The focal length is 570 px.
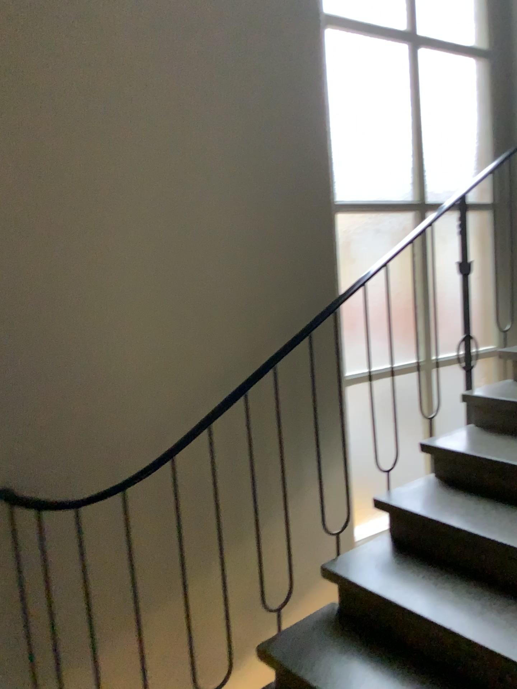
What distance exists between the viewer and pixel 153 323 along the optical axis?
2080 mm

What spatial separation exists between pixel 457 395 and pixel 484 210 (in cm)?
118

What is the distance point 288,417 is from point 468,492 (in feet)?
2.57

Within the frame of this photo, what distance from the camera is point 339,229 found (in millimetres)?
2854

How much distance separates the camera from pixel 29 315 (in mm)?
1842

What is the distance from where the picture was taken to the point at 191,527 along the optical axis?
7.29 feet

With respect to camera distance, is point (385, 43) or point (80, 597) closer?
point (80, 597)

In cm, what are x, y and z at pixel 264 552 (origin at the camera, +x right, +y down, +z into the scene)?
(3, 92, 243)

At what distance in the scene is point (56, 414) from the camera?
1.90 meters

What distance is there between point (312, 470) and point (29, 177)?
1604mm

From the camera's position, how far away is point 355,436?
3.06 m

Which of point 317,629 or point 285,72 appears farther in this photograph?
point 285,72

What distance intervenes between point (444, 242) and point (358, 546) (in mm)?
1750

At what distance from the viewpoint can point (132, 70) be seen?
1.99 metres

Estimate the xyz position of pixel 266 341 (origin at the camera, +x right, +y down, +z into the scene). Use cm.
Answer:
(4, 2, 235)

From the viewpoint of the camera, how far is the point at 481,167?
3434mm

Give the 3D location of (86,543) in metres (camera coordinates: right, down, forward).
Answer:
(-0.58, 0.71, 1.95)

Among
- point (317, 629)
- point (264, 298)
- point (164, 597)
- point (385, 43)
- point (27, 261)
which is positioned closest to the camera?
point (27, 261)

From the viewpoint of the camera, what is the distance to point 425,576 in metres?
1.98

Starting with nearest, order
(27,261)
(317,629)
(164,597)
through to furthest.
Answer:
(27,261) < (317,629) < (164,597)

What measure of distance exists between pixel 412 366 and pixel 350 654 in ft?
5.00

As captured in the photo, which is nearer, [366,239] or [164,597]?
[164,597]

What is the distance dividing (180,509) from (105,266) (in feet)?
3.15
